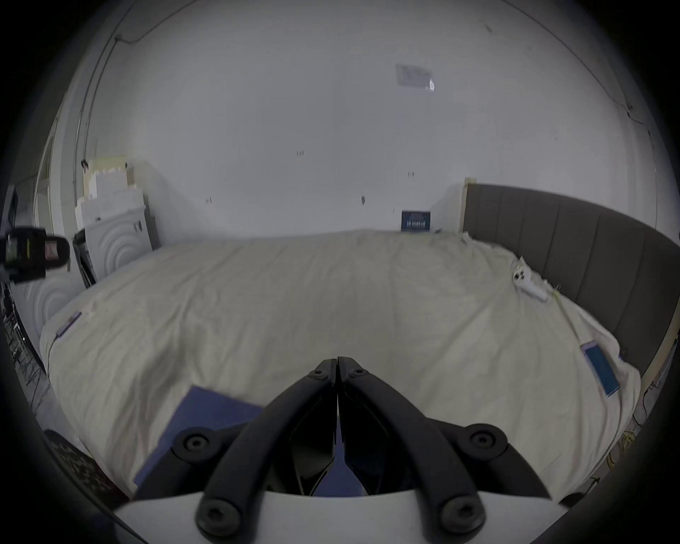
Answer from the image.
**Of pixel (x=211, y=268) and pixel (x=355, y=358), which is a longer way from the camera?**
Pixel (x=211, y=268)

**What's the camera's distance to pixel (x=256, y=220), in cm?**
113.3 cm

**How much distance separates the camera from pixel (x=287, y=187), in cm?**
105.4 cm

